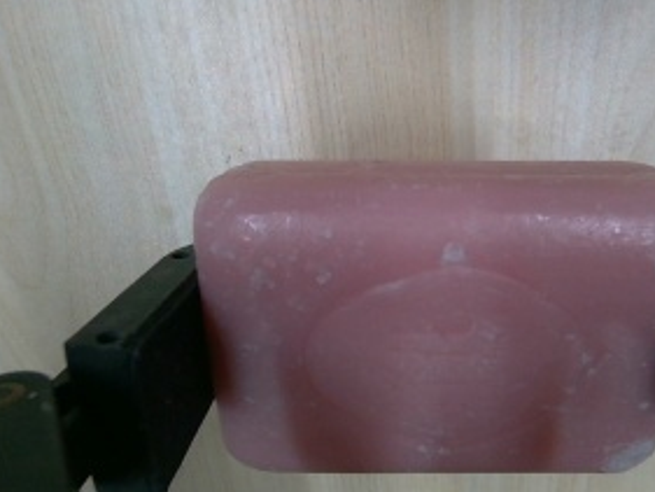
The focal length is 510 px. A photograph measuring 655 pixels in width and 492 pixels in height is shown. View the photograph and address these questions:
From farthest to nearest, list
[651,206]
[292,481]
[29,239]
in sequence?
1. [292,481]
2. [29,239]
3. [651,206]

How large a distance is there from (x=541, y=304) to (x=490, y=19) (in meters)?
0.09

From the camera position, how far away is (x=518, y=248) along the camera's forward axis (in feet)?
0.21

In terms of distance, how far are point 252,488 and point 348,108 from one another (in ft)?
0.46

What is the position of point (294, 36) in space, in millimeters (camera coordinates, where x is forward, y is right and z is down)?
(131, -8, -54)

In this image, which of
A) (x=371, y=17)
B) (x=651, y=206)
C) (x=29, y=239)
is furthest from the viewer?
(x=29, y=239)

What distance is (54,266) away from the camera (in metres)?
0.16

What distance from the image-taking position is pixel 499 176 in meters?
0.07

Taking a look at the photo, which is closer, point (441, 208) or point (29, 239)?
point (441, 208)

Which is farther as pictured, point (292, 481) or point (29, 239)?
point (292, 481)

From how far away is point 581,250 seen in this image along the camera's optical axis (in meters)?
0.06

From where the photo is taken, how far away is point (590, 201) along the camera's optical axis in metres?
0.06

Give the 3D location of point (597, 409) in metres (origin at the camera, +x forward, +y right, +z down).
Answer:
(0.071, 0.040, 0.024)

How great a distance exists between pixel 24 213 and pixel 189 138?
55 millimetres

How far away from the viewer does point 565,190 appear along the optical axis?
6.4 cm

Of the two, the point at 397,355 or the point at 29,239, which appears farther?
the point at 29,239

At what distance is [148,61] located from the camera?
0.14m

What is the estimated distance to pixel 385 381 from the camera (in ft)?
0.24

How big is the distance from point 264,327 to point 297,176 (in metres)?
0.02

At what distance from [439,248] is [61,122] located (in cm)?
12.3

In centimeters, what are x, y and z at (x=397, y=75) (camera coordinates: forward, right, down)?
(13.1, 1.9, -4.5)

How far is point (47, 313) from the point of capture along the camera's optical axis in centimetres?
17.0

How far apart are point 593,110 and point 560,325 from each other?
0.09m
